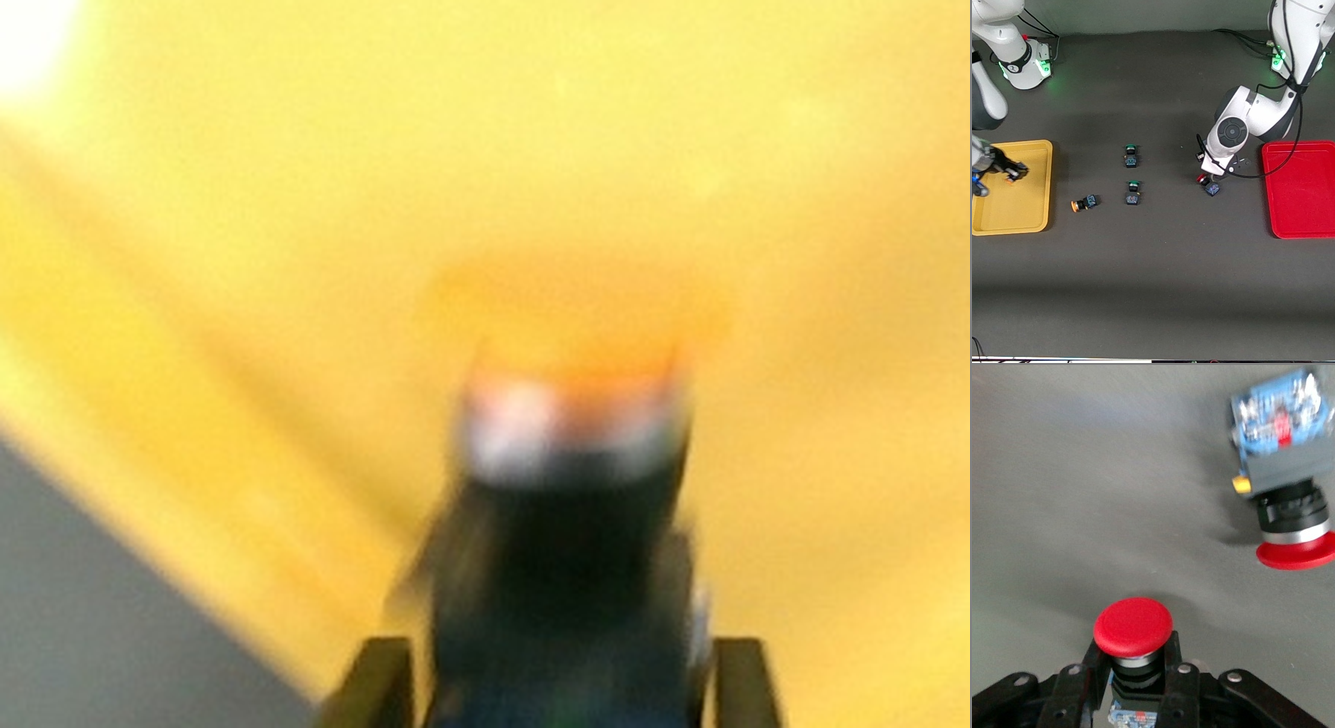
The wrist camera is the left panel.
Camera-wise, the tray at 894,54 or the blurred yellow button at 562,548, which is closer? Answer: The blurred yellow button is nearer the lens.
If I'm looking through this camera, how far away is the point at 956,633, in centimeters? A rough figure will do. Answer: About 26 cm.
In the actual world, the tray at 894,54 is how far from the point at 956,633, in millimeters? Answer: Best guess: 140 mm.
